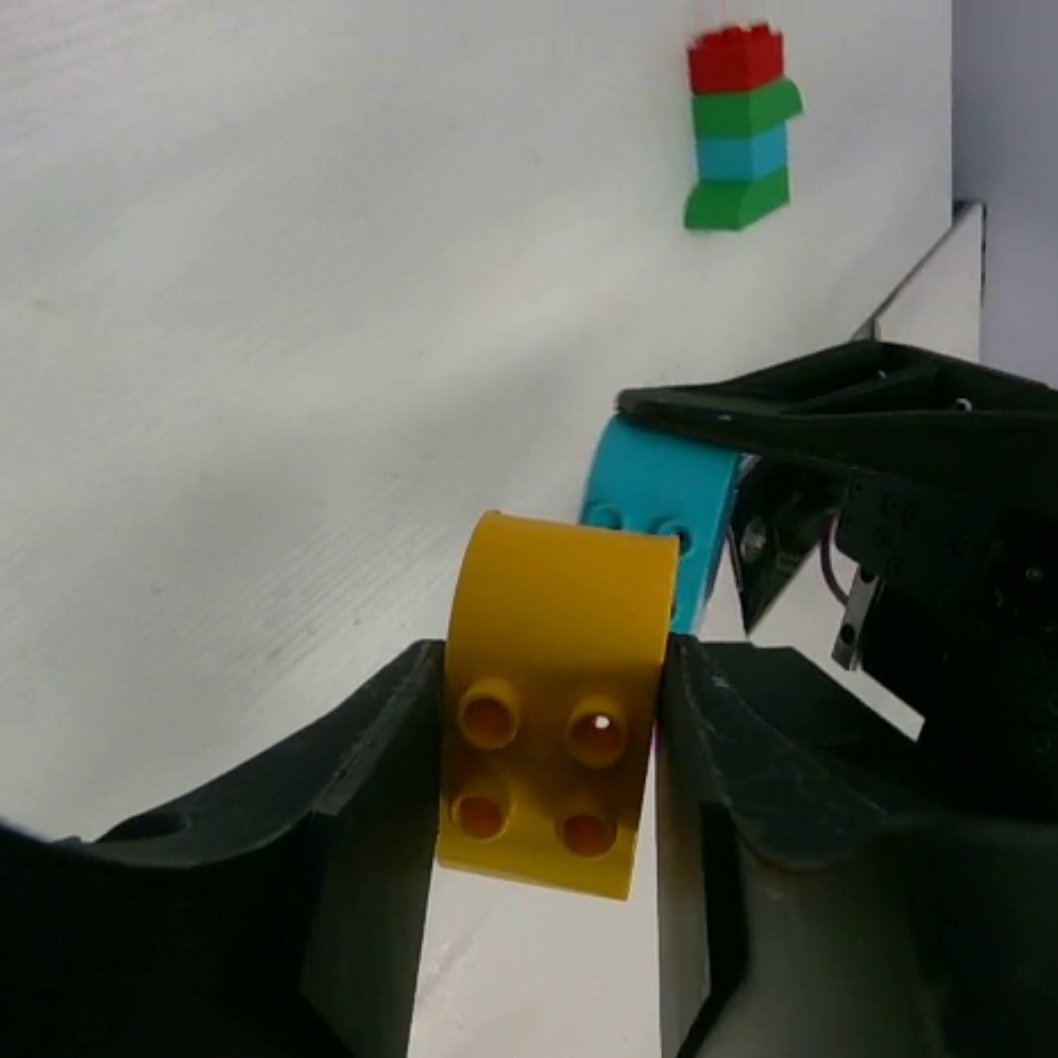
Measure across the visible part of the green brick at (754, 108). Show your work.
Real span: about 5.4 cm
Endpoints: (693, 122), (801, 99)
Apparent span = sqrt((801 - 693)^2 + (122 - 99)^2) = 110 px
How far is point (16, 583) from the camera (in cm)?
25.0
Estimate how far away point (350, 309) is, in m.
0.31
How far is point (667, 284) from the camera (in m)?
0.43
